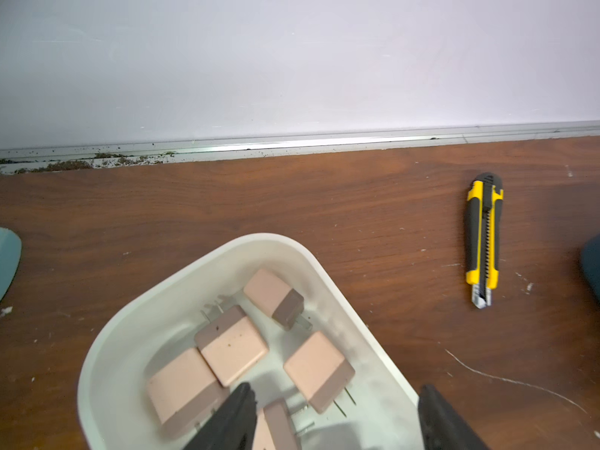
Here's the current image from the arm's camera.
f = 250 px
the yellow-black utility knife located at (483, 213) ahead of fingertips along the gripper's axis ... 22 centimeters
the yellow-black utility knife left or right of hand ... right
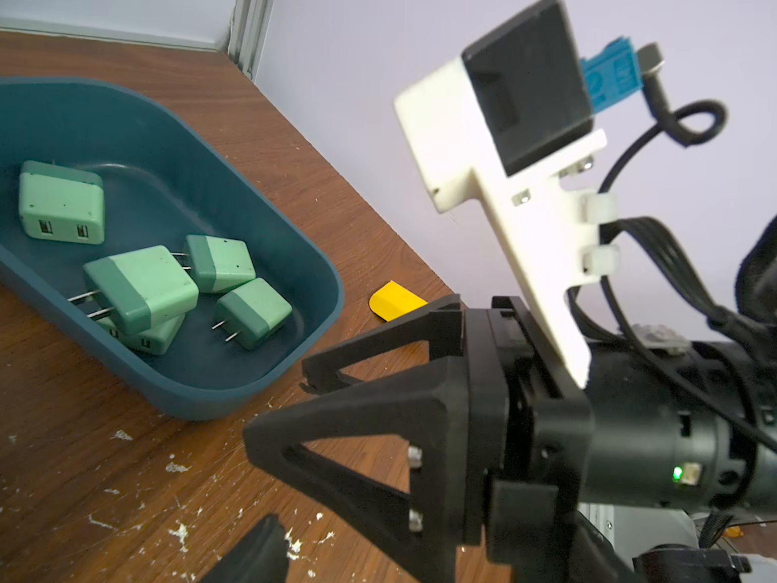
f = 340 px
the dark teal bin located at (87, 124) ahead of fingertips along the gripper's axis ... 24 centimeters
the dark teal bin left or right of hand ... left
